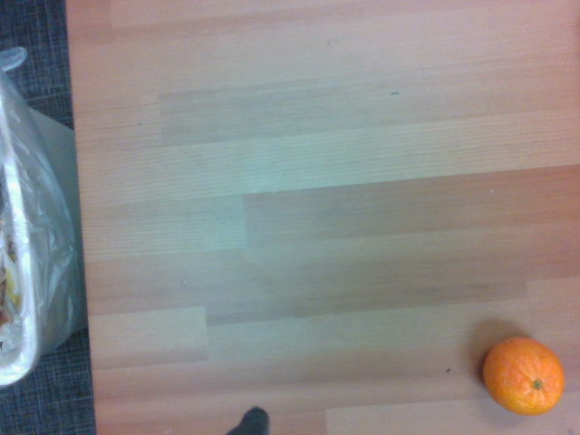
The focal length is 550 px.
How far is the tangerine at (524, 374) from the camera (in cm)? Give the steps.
Physical size ≈ 5.1 cm
Opposite edges: (507, 408), (540, 343)
Size in pixels = √((540 − 507)² + (408 − 343)²) = 73 px
Depth = focal length × physical size / size in pixels = 550 × 5.1 / 73 = 38.4 cm
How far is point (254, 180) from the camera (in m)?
0.419
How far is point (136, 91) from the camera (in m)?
0.423
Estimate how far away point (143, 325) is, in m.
0.417
